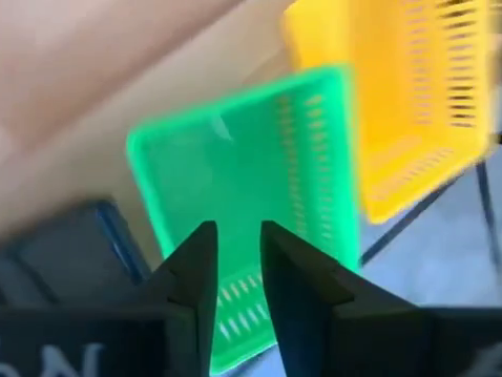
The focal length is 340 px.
### Along the horizontal axis of the image, is the yellow basket at (412, 43) left or right of the green basket at (239, 163)?
right

### As seen in the frame, should the yellow basket at (412, 43) be carried up or down to reach the green basket at (239, 163)?
down

